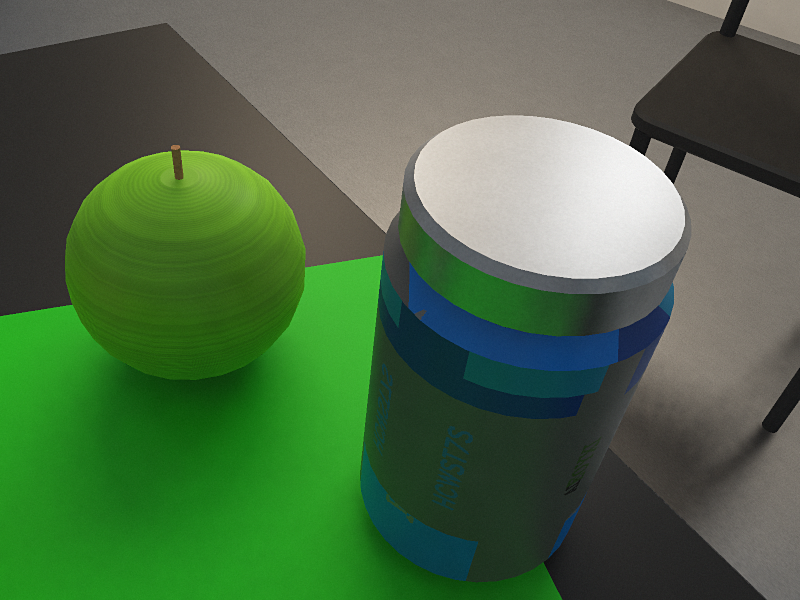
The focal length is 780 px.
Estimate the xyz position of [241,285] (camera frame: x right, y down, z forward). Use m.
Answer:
(-0.045, -0.004, 0.220)

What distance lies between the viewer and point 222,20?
227.1 cm

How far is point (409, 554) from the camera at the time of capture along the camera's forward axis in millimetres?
210

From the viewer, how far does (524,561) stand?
20.6 centimetres

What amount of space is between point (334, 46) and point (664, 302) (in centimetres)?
219.4

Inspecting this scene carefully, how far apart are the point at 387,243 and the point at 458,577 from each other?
3.79 inches

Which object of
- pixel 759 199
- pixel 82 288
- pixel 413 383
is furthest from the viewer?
pixel 759 199

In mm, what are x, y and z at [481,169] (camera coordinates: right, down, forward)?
(17, -27, 161)

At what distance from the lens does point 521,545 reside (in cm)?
19.8

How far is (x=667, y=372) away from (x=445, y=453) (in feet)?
4.39

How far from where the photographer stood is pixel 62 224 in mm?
308

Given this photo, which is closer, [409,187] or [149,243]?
[409,187]

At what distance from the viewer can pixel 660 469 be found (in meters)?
1.26

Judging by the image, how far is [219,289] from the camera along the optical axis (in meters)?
0.22

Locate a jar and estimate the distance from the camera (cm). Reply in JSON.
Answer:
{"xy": [511, 336], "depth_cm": 15.0}

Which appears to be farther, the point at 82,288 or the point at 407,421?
the point at 82,288

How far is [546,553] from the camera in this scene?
0.21 metres

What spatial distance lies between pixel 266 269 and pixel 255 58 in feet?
6.69
